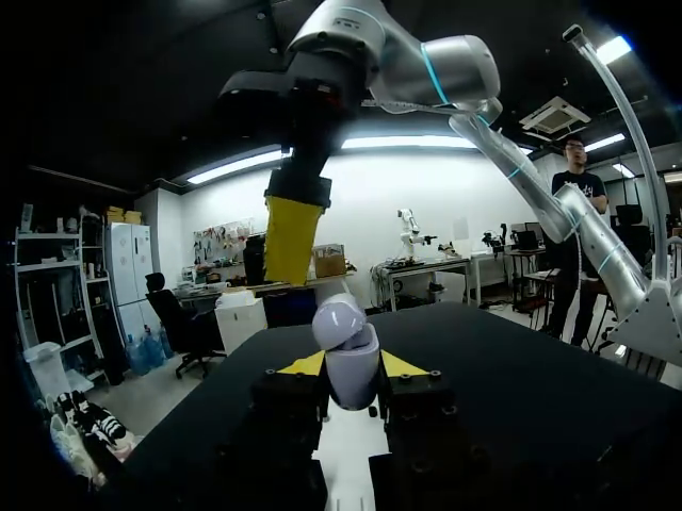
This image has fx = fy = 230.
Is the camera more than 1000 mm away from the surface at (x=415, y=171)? yes
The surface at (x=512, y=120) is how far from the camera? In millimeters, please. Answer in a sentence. The camera sees the surface at (x=512, y=120) at a depth of 2530 mm.
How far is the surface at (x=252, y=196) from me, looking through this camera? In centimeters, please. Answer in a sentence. Seen from the camera, the surface at (x=252, y=196) lies at a depth of 304.5 cm.
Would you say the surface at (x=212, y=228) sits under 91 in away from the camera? no
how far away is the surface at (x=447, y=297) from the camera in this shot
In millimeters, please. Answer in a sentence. The surface at (x=447, y=297) lies at roughly 2877 mm from the camera.
